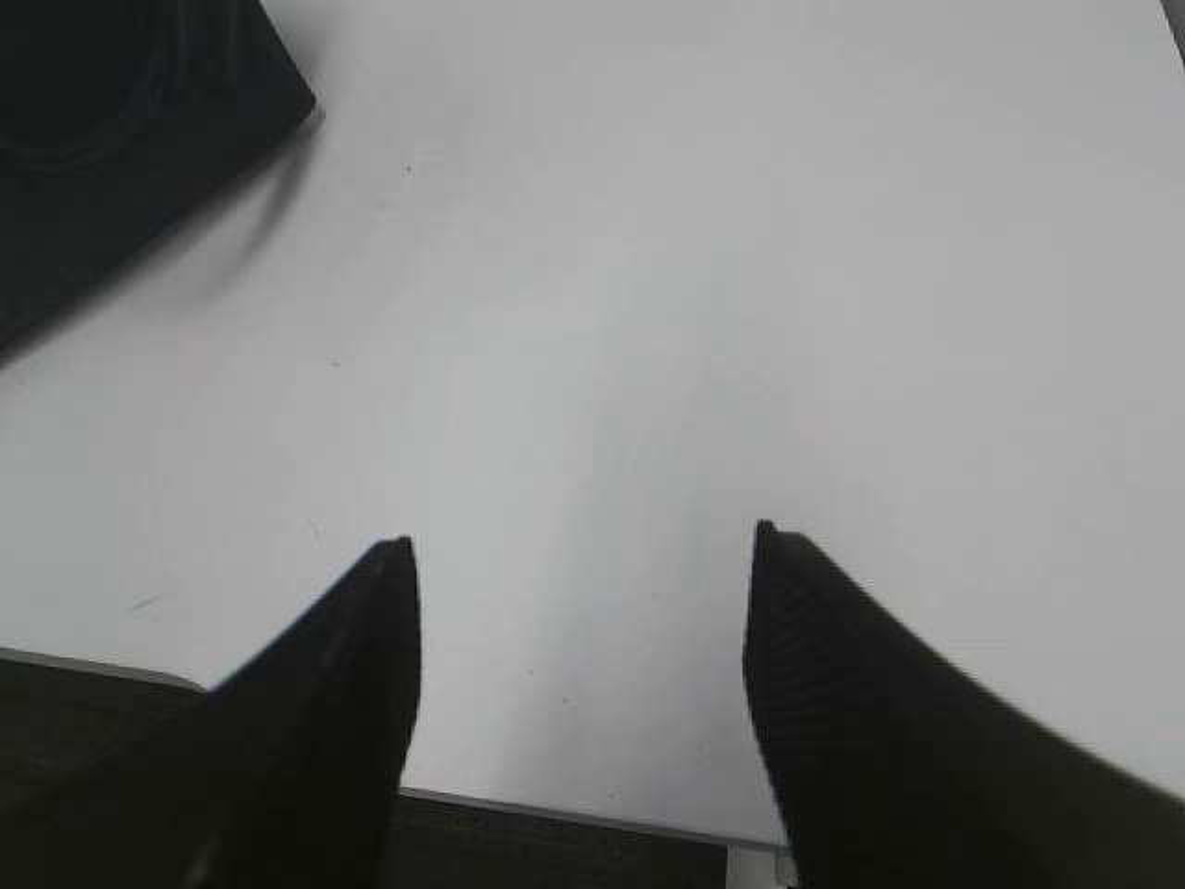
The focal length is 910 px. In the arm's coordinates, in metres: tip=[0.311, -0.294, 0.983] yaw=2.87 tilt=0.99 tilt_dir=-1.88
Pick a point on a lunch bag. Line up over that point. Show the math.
Lunch bag: at (130, 132)
Spot straight below the gripper: (542, 828)
Gap right in the picture ~ -0.171 m
Gap up in the picture ~ 0.256 m
Picture right, in the arm's axes = (cos(yaw), sin(yaw)) = (cos(2.87), sin(2.87)) = (-0.963, 0.268)
Picture up, in the arm's axes = (-sin(yaw), cos(yaw)) = (-0.268, -0.963)
Move = gap right * picture right + gap up * picture up = -0.171 * (-0.963, 0.268) + 0.256 * (-0.268, -0.963) = (0.096, -0.292) m
Target = tip + move = (0.311, -0.294) + (0.096, -0.292) = (0.407, -0.586) m
Length of the move = sqrt(0.096**2 + (-0.292)**2) = 0.307 m
Already lined up (within 0.02 m)? 0.307 >= 0.02, so no
